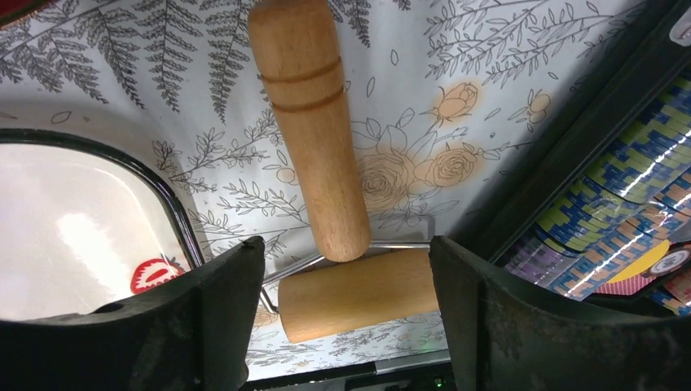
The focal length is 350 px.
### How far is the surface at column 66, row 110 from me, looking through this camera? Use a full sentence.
By my estimate, the surface at column 66, row 110 is 5 inches from the camera.

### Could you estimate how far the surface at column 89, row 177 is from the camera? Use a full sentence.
The surface at column 89, row 177 lies at roughly 6 inches from the camera.

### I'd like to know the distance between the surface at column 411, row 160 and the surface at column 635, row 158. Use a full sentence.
As the crow flies, the surface at column 411, row 160 to the surface at column 635, row 158 is 4 inches.

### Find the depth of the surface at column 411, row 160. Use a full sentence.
From the viewpoint of this photo, the surface at column 411, row 160 is 7 inches away.

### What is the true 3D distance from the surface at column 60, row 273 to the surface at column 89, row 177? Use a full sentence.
Going straight from the surface at column 60, row 273 to the surface at column 89, row 177 covers 3 inches.

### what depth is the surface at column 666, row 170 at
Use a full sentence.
Relative to the camera, the surface at column 666, row 170 sits at a depth of 6 inches.

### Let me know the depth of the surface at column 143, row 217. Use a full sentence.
Along the camera's viewing axis, the surface at column 143, row 217 is 7 inches out.

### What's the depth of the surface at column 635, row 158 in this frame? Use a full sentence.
Along the camera's viewing axis, the surface at column 635, row 158 is 6 inches out.

